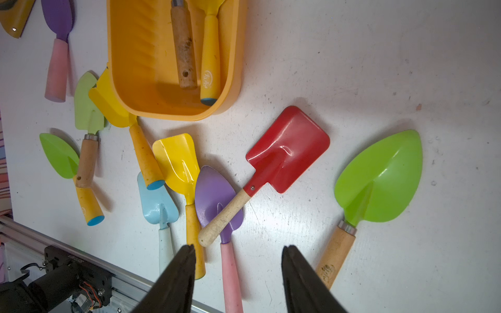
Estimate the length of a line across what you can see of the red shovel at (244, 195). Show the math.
Actual size ≈ 20.4 cm
Edges: (200, 244), (313, 121)
Size in the image = √((313 − 200)² + (244 − 121)²) = 167 px
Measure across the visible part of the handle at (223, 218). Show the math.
Actual size ≈ 8.7 cm
Edges: (200, 243), (248, 194)
Size in the image = √((248 − 200)² + (243 − 194)²) = 69 px
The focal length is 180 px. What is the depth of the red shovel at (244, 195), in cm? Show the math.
Depth = focal length × actual size ÷ size in the image = 180 × 20.4 ÷ 167 = 22.0 cm
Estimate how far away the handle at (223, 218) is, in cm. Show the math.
Depth = focal length × actual size ÷ size in the image = 180 × 8.7 ÷ 69 = 22.7 cm
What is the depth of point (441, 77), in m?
0.18
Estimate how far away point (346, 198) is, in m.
0.21
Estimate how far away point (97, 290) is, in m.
0.36
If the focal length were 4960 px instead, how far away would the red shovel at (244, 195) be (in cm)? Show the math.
Depth = focal length × actual size ÷ size in the image = 4960 × 20.4 ÷ 167 = 605.9 cm
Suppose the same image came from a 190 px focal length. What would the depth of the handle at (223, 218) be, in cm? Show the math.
Depth = focal length × actual size ÷ size in the image = 190 × 8.7 ÷ 69 = 24.0 cm
